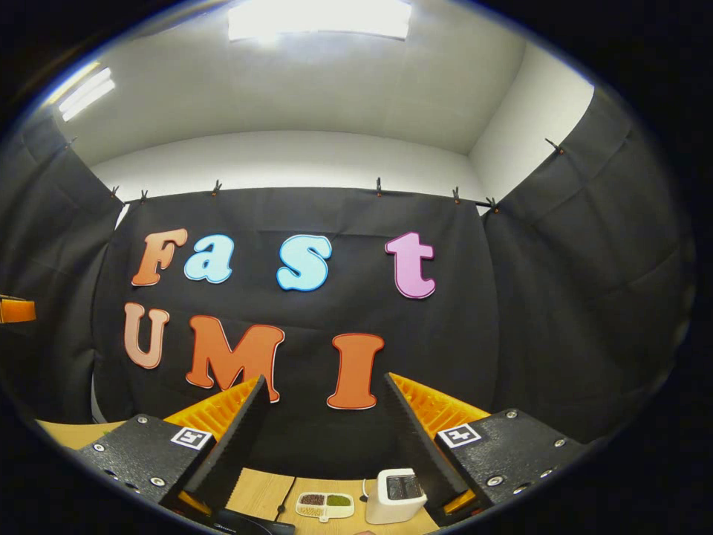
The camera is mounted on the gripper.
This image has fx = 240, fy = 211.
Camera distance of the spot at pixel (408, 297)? Around 69.7 centimetres
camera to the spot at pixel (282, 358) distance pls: Around 60.0 centimetres
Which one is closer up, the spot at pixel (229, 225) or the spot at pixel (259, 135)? The spot at pixel (229, 225)
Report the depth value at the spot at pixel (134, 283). Around 64.5 centimetres
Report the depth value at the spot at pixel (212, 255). Around 72.0 centimetres
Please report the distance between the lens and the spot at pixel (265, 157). Around 146.4 centimetres
